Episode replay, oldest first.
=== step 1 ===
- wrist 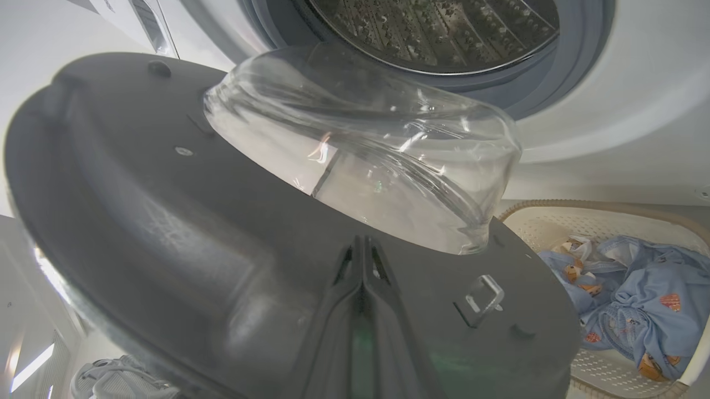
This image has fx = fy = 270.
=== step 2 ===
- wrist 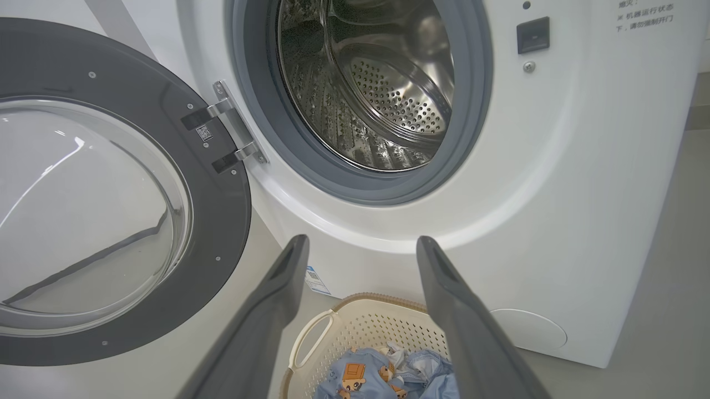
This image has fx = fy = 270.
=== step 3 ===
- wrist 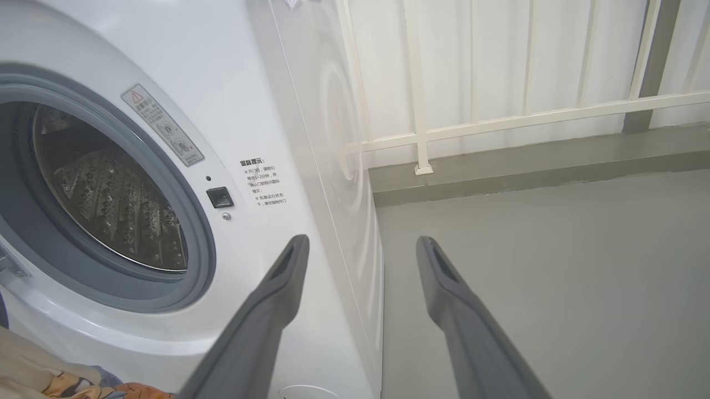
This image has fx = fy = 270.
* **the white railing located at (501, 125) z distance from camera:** 0.958m
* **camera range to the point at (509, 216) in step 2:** 0.275m
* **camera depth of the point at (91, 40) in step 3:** 0.204m
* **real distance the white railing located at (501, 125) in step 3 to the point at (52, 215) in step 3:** 1.157m
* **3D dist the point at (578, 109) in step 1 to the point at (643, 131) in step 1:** 0.060m
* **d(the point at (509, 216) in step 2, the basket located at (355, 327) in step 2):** 0.318m
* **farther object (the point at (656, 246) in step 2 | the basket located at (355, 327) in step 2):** the basket located at (355, 327) in step 2
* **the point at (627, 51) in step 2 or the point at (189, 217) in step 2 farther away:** the point at (189, 217) in step 2
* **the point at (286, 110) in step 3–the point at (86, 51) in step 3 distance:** 0.169m
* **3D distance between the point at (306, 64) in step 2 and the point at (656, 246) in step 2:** 0.570m
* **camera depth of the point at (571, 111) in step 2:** 0.201m
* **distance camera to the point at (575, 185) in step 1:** 0.373m
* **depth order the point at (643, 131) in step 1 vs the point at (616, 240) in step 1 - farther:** the point at (616, 240) in step 1
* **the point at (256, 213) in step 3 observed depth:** 0.252m
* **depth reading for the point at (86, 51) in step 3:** 0.209m
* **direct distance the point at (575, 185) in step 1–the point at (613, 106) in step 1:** 0.187m
